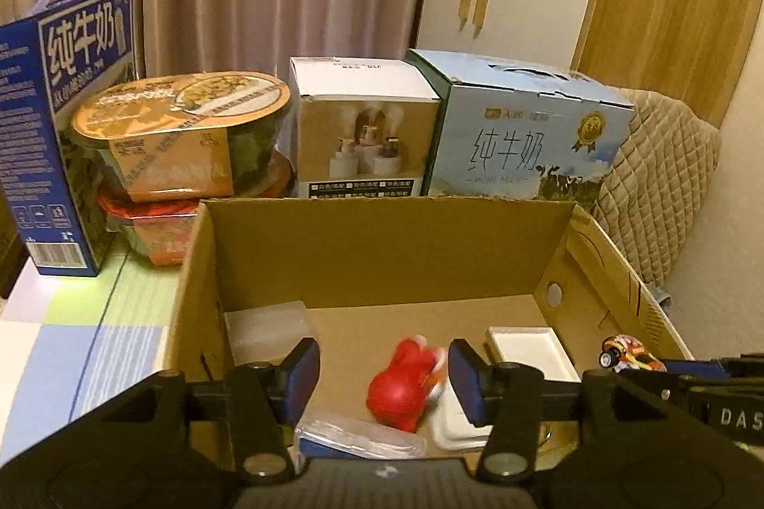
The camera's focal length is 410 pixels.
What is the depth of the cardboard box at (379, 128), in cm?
38.4
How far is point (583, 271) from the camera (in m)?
0.346
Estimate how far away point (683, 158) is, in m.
0.625
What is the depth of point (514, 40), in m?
0.685
